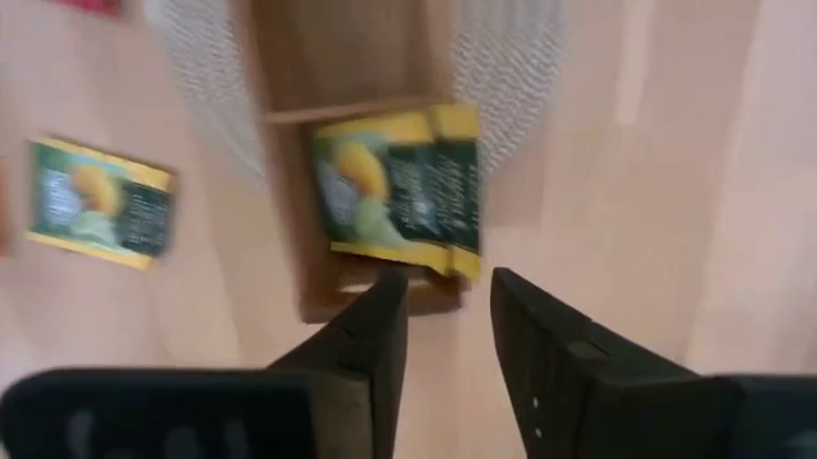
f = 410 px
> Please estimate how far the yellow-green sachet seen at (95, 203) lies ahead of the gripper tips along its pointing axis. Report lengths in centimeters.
About 12.7 centimeters.
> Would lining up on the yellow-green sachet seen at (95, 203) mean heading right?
No.
